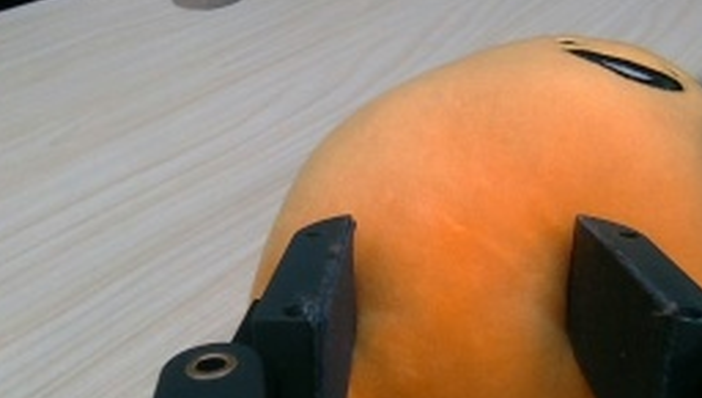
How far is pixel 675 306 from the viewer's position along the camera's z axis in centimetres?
6.7

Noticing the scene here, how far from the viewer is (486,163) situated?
0.339 ft

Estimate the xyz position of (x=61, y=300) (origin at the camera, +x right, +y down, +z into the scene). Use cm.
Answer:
(-10.1, 3.6, 21.9)

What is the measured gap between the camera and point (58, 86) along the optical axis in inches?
13.54

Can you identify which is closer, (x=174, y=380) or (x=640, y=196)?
(x=174, y=380)

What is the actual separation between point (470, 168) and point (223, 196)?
174 mm

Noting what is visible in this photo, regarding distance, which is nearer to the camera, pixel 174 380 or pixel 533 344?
pixel 174 380

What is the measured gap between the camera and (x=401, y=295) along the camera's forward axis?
0.096 metres

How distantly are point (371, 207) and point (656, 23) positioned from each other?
1.154 feet

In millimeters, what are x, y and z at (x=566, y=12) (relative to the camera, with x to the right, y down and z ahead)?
(145, -125, 391)

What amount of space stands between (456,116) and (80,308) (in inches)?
6.36

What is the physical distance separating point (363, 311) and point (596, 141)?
0.050m

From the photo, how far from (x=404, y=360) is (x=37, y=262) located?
0.624 feet

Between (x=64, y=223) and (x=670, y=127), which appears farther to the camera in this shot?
(x=64, y=223)

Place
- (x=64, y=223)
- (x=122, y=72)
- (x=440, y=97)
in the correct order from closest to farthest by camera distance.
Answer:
1. (x=440, y=97)
2. (x=64, y=223)
3. (x=122, y=72)

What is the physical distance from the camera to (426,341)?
0.094m

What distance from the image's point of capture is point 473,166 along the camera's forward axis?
0.339ft

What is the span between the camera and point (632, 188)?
0.096 m

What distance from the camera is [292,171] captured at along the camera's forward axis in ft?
0.886

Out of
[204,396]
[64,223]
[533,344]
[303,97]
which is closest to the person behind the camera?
[204,396]

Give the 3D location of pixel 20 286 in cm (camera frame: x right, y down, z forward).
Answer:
(-11.9, 3.2, 22.6)

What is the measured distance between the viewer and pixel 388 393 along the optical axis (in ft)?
0.305

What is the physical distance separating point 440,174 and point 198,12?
0.353 m
